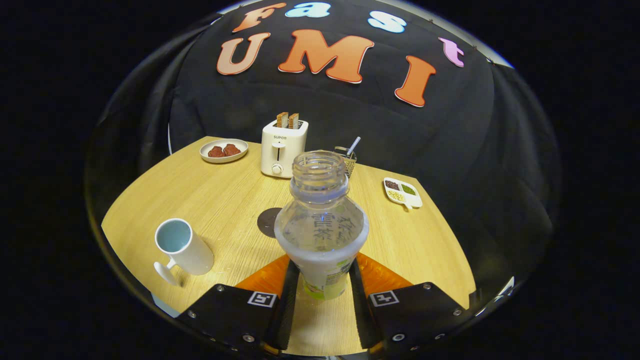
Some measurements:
What's the distance to the uncapped bottle located at x=321, y=220 from the camera position? Around 0.085 metres.
In terms of depth, which comes first from the camera: point x=408, y=265 or point x=386, y=179? Point x=408, y=265 sits closer.
Judging by depth only, is point x=447, y=212 nearer to the viewer than point x=385, y=122? no
What is the distance between point x=439, y=197 and the uncapped bottle located at x=321, y=220, measured point to point? 0.923 metres or so.
